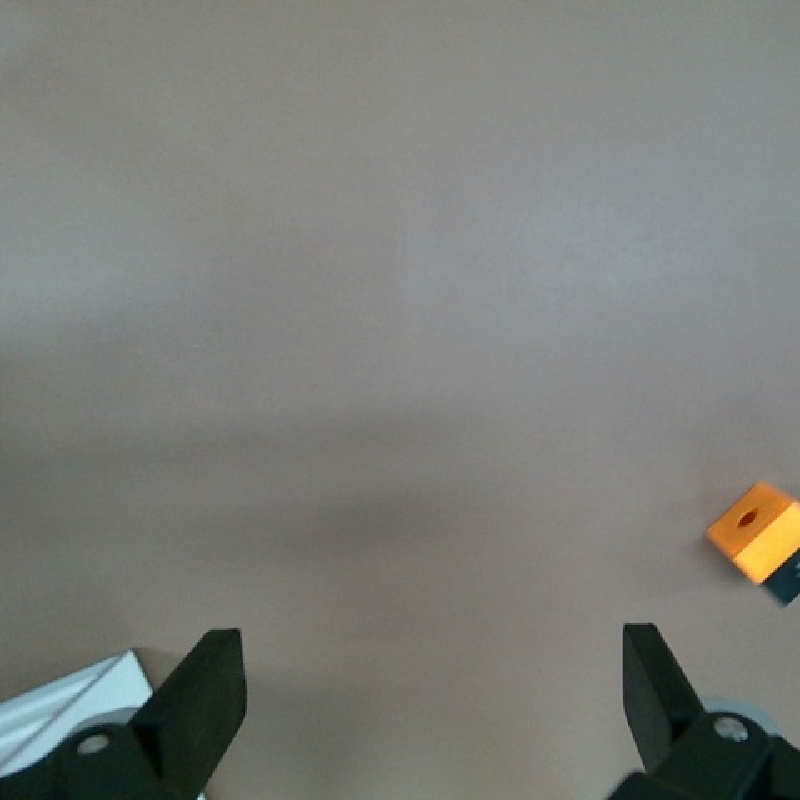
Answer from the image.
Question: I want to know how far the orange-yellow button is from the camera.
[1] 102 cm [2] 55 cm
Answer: [2] 55 cm

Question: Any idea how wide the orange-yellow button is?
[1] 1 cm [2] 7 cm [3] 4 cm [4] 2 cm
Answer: [2] 7 cm

